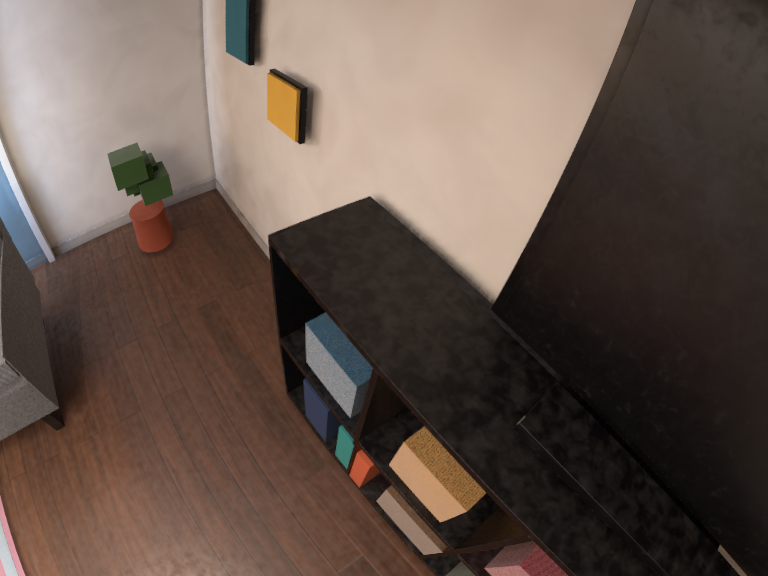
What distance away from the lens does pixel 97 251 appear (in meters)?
2.484

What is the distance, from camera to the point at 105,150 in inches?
87.13

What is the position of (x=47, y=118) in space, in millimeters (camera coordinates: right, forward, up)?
(-2262, 1722, 1140)

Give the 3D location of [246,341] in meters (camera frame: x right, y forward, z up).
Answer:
(-0.838, 2.242, -0.326)

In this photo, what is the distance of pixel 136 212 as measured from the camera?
237.7cm

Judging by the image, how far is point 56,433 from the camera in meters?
1.572

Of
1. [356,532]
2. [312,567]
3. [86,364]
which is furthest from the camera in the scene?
[86,364]

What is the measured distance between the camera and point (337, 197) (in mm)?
1643

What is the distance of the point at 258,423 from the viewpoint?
1924mm

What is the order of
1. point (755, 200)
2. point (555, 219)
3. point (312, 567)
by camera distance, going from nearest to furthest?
point (755, 200) < point (555, 219) < point (312, 567)

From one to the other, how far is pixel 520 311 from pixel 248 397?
1.615 m

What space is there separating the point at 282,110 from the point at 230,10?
0.739 meters

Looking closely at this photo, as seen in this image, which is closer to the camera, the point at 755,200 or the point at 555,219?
the point at 755,200

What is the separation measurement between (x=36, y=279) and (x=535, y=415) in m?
3.420

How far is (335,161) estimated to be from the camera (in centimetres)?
153.6

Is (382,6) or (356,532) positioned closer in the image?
(382,6)

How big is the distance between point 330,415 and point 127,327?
1.572 meters

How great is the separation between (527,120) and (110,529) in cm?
243.7

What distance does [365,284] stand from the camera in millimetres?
1112

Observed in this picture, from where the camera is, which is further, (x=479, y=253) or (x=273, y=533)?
(x=273, y=533)

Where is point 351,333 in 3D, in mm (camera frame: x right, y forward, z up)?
(-84, 995, -118)

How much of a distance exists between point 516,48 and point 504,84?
3.89 inches

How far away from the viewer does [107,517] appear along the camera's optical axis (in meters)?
1.383
